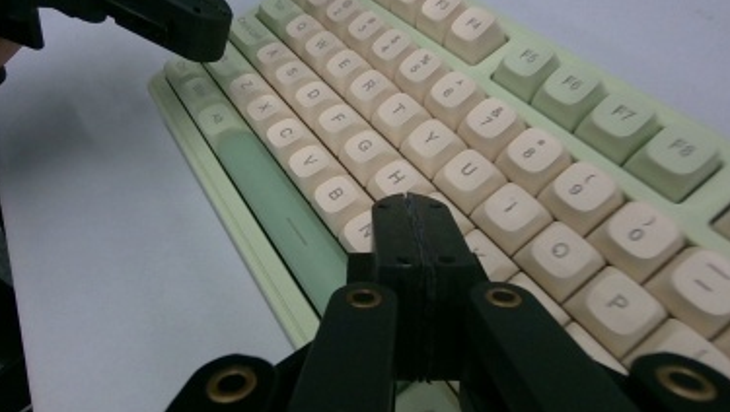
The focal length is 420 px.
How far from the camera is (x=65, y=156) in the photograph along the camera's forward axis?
23.1cm

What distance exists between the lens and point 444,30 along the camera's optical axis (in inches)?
6.77

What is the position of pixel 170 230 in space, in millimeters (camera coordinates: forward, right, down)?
(190, -87, 11)

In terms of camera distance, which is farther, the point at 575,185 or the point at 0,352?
the point at 0,352

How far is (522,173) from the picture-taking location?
132 millimetres

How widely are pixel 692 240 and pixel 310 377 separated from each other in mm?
115

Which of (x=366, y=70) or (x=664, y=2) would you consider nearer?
(x=366, y=70)

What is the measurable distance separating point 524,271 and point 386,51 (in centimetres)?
10.4

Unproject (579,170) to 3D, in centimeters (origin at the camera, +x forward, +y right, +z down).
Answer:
(12.5, 6.4, -1.1)

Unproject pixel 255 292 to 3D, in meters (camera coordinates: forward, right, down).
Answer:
(0.165, -0.042, 0.034)

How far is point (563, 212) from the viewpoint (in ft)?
0.406

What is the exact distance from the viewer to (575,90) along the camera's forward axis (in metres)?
0.137

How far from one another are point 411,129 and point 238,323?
9.7cm

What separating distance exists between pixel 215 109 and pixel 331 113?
0.182ft

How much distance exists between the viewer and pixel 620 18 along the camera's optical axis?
0.665ft

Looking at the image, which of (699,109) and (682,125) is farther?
(699,109)

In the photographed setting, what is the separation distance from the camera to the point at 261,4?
215 mm

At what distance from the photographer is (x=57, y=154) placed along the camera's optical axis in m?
0.234

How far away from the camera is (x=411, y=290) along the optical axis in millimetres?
74

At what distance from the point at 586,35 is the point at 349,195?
0.486 feet

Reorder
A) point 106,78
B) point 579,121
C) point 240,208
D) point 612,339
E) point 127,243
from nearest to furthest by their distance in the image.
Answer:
point 612,339 < point 579,121 < point 240,208 < point 127,243 < point 106,78

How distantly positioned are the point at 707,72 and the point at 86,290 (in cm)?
28.0

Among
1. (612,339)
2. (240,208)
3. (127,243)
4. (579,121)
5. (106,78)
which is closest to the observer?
(612,339)
